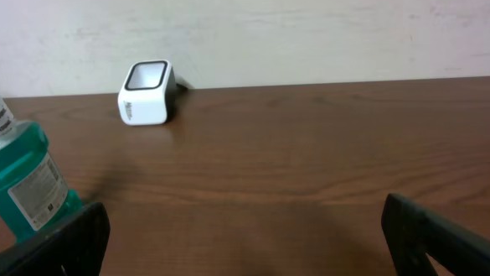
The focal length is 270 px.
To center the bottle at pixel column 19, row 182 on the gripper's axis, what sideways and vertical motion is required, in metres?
0.199 m left and 0.078 m down
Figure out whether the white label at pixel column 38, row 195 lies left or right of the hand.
left
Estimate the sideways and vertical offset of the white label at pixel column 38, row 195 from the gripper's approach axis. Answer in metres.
0.196 m left and 0.100 m down
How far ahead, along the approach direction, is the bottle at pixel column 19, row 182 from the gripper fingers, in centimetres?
12.6 cm
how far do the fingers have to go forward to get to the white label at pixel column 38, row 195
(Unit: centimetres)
13.5 cm
